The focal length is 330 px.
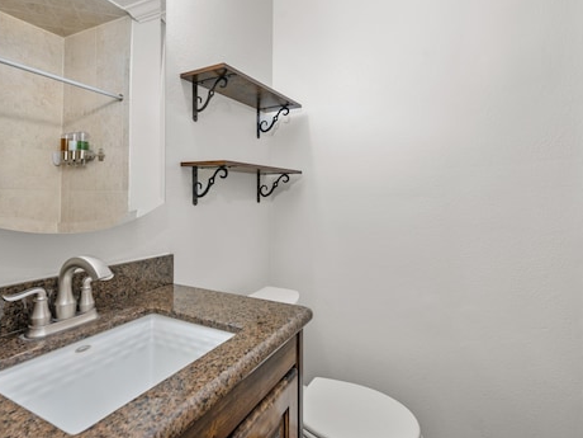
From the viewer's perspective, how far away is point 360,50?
5.10 ft

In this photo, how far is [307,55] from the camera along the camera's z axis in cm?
168

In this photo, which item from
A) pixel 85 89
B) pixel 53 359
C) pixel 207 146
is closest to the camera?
pixel 53 359

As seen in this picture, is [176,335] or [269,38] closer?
[176,335]

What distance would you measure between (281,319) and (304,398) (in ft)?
2.39

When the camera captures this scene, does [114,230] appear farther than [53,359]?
Yes

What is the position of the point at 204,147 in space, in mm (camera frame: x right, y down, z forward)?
(-355, -289, 1303)

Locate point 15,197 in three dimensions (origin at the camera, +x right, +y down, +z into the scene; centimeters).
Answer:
(-63, -5, 71)

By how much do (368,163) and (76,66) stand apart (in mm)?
1196

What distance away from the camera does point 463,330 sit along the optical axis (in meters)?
1.43

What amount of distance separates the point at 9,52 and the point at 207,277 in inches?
37.1

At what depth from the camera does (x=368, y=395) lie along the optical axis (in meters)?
1.40

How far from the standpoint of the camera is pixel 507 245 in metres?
1.36

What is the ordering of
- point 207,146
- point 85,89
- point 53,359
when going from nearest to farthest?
point 53,359 < point 85,89 < point 207,146

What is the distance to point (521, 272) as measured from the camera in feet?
4.42

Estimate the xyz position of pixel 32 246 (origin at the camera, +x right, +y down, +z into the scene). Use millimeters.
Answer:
(-625, 66, 756)

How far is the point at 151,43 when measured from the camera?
1.02 metres

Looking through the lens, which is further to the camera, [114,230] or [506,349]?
[506,349]

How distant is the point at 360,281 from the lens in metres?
1.61

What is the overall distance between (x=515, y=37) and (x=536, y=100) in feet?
0.85

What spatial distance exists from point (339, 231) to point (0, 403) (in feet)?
4.44

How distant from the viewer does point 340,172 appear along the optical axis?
1.63 m

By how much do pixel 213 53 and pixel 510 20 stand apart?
1172mm
